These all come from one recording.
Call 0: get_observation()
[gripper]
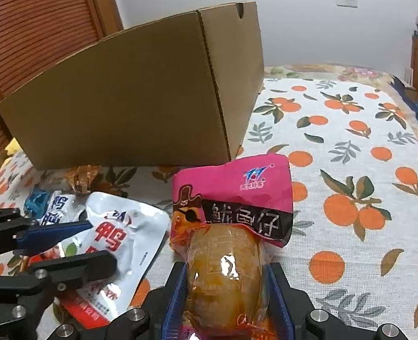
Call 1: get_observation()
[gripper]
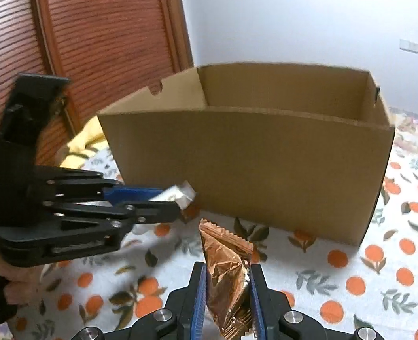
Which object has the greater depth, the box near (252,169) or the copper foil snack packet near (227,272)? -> box
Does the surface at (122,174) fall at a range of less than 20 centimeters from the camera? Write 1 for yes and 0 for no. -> 0
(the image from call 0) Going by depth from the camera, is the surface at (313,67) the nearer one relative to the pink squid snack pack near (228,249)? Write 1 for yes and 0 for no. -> 0
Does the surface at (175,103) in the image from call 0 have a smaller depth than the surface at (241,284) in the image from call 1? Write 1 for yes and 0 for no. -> 0
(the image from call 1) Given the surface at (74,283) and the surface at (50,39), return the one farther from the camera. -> surface at (50,39)
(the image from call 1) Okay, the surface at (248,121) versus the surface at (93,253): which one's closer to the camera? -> surface at (93,253)
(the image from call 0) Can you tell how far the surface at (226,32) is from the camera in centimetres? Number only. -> 17.1
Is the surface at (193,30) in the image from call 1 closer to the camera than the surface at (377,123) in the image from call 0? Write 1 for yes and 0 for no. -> 0
